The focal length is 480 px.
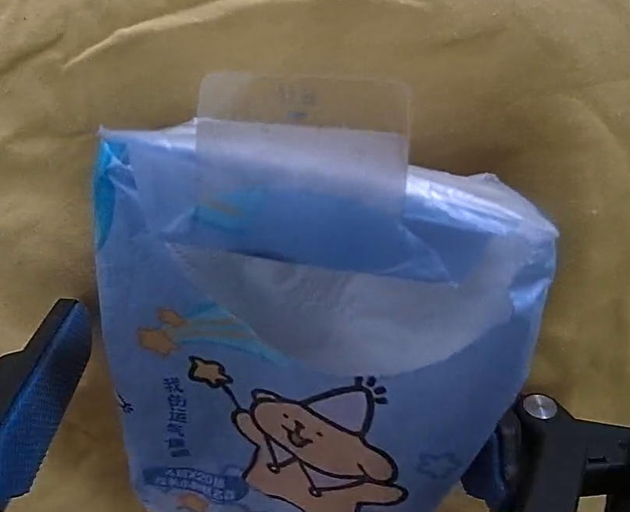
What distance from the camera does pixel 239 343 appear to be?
0.08m

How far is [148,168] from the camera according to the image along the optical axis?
0.07m

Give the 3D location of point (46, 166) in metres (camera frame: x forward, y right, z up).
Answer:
(0.094, -0.060, 0.019)

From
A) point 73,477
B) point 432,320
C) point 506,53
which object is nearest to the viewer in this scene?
point 432,320

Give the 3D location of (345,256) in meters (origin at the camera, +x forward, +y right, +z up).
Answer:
(0.068, 0.004, 0.000)

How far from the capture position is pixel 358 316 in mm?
71

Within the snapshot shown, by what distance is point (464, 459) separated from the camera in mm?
78

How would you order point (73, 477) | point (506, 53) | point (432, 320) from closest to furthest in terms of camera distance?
point (432, 320), point (506, 53), point (73, 477)

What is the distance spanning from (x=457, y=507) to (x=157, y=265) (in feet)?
0.38

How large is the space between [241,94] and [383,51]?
0.098 feet

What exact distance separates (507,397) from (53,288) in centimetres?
10.0

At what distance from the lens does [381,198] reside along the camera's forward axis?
0.208ft

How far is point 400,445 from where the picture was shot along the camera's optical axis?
0.08 metres

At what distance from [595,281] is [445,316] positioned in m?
0.07

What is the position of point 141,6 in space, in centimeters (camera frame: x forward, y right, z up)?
(8.4, -3.5, 5.1)

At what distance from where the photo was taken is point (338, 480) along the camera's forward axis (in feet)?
0.28

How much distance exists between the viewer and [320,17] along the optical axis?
3.38 inches

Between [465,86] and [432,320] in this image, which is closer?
[432,320]

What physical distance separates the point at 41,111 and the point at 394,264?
3.20 inches

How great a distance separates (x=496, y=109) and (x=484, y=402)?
0.06m

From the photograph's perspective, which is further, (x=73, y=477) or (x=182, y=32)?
(x=73, y=477)

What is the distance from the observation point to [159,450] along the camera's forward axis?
0.09 metres

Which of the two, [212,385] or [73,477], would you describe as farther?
[73,477]
